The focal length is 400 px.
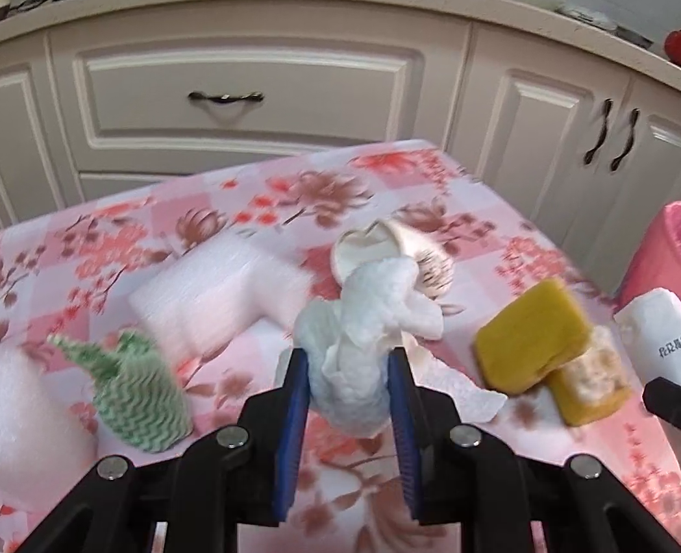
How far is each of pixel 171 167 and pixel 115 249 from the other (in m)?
0.443

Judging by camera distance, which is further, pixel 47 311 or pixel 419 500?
pixel 47 311

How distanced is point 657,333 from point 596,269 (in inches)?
29.88

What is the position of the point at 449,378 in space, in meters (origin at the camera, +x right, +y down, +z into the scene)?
(0.042, 0.039, 0.146)

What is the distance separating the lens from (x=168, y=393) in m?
0.178

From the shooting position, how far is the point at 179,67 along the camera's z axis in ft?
1.798

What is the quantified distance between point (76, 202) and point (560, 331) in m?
0.941

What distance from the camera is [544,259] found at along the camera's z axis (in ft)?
1.082

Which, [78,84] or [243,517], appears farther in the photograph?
[78,84]

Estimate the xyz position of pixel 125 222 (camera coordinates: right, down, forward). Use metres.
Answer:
(-0.196, -0.048, 0.326)

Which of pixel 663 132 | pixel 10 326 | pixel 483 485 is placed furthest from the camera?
pixel 663 132

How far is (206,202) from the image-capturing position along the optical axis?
0.353 m

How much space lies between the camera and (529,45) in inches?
18.68

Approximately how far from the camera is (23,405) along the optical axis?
12.0 centimetres

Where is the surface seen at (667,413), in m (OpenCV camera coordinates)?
(0.149, 0.065, 0.130)

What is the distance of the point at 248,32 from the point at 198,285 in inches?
18.70

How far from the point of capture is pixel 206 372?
8.97 inches

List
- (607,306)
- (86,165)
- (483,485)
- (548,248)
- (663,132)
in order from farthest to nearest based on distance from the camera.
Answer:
(86,165), (663,132), (548,248), (607,306), (483,485)

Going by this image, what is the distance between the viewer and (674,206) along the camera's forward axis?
30.4cm

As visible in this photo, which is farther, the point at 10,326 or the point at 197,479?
the point at 10,326

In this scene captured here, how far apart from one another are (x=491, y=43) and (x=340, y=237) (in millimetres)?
445

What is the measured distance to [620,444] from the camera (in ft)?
0.658

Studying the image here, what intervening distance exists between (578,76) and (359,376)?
638mm
